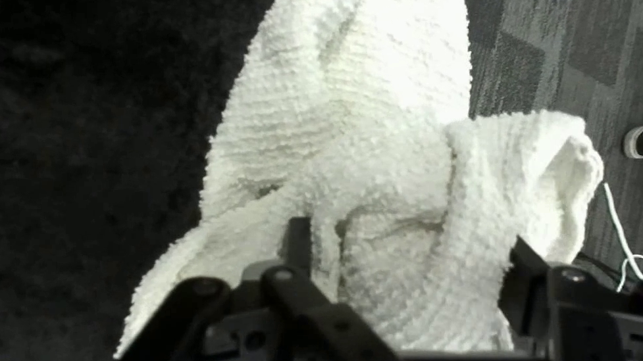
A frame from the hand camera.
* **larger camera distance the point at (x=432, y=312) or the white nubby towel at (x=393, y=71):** the white nubby towel at (x=393, y=71)
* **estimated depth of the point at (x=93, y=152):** 7.0 inches
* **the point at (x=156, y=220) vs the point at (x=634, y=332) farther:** the point at (x=156, y=220)
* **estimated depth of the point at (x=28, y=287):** 6.7 inches
